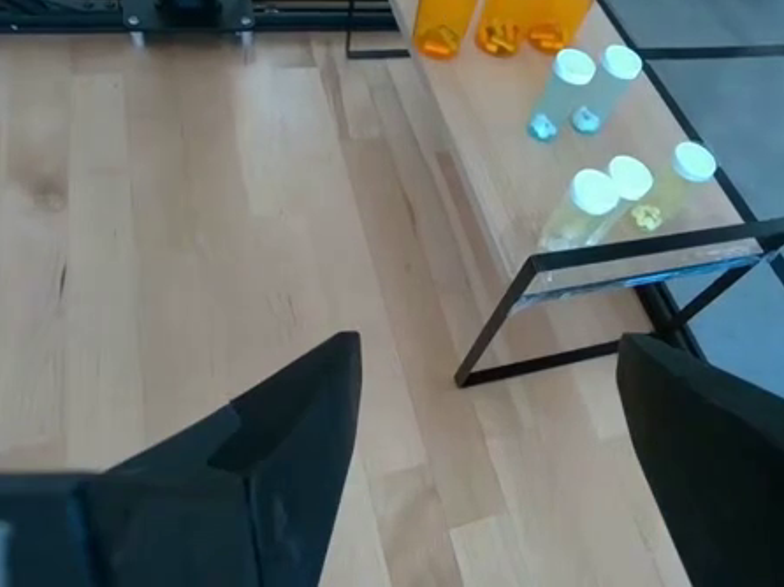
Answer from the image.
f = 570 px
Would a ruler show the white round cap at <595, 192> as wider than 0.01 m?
yes
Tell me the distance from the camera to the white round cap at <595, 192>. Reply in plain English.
Relative to the camera, the white round cap at <595, 192> sits at a depth of 0.311 m.
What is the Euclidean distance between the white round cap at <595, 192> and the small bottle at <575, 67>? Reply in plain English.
The white round cap at <595, 192> and the small bottle at <575, 67> sit about 0.106 m from each other.
